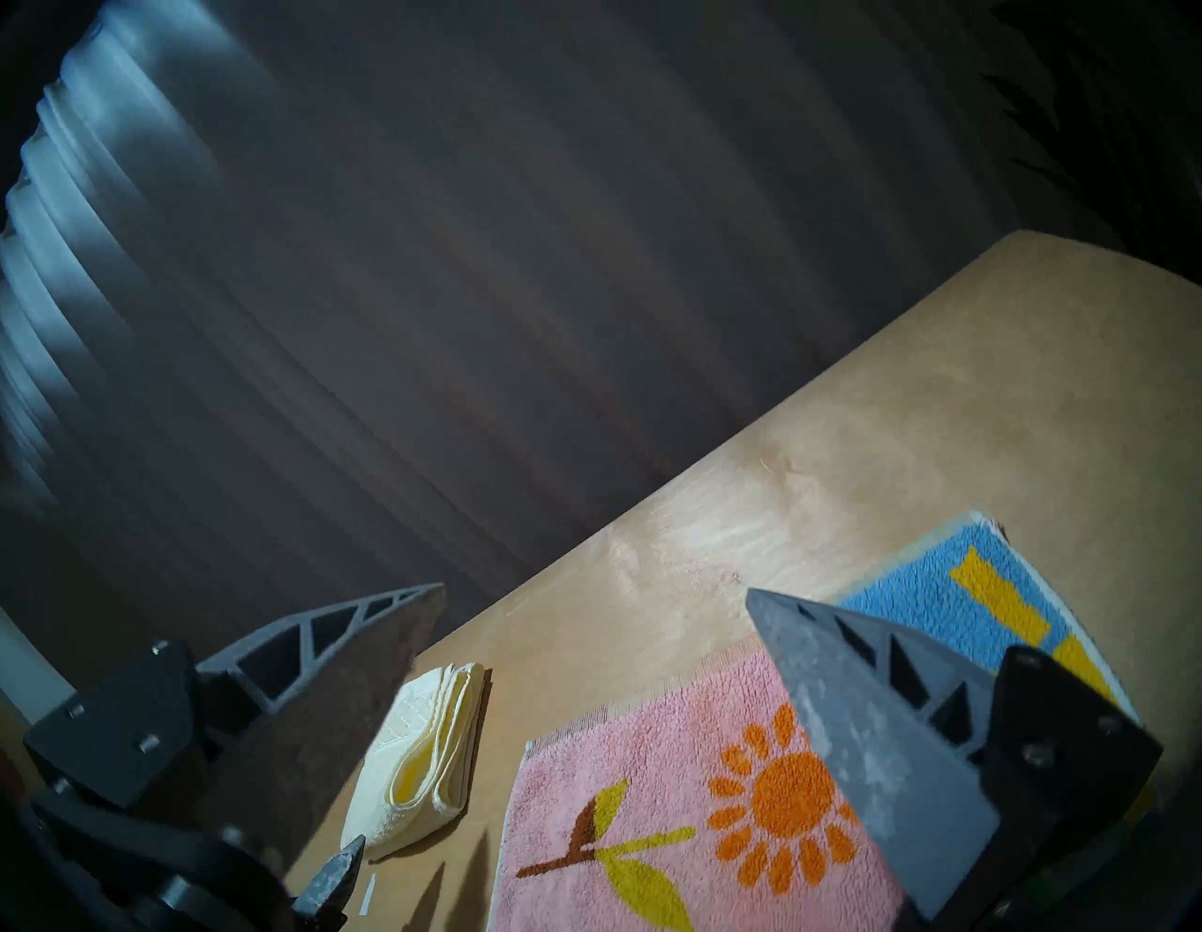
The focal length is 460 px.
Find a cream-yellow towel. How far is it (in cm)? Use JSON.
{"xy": [411, 791], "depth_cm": 35.9}
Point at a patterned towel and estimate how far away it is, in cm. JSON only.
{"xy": [686, 807], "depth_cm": 23.0}
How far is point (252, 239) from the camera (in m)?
0.906
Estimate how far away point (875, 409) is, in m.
0.360
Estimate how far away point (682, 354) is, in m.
0.968
